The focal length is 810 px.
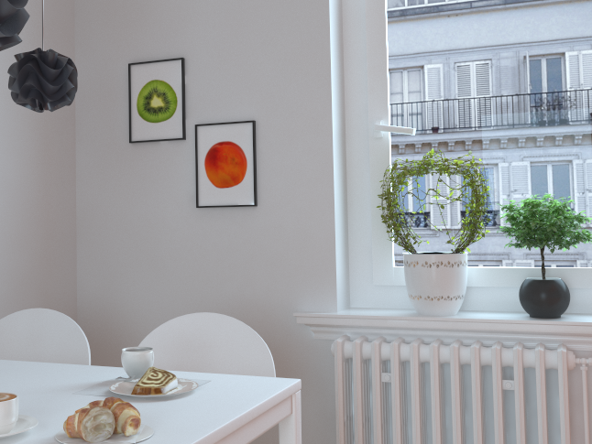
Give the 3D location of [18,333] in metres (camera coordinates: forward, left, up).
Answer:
(2.52, 0.88, -0.36)

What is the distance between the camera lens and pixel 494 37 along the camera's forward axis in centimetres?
294

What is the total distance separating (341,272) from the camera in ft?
9.89

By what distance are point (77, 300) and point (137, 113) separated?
812mm

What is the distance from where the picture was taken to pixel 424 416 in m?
2.84

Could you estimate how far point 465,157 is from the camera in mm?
2971

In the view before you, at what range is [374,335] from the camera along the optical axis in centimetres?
290

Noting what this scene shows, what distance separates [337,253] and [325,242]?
0.06m

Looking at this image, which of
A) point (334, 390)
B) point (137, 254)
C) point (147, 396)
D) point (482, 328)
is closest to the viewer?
point (147, 396)

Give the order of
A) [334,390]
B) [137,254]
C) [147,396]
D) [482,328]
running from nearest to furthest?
[147,396]
[482,328]
[334,390]
[137,254]

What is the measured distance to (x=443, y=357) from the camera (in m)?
2.74

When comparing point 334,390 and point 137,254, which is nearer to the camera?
point 334,390

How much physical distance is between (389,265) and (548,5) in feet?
3.50

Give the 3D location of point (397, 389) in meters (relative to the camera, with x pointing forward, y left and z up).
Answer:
(2.75, -0.33, -0.55)

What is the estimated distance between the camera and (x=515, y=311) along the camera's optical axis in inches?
116

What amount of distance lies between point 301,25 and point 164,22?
1.88ft

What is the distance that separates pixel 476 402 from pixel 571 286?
0.54 meters

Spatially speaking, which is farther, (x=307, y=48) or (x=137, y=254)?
(x=137, y=254)

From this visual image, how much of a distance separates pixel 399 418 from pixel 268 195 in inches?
35.6

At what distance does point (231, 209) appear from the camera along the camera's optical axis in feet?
10.1

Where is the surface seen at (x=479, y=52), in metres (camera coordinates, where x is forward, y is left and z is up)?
(2.95, -0.65, 0.61)

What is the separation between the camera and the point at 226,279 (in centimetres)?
308

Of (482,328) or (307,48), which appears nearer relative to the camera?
(482,328)
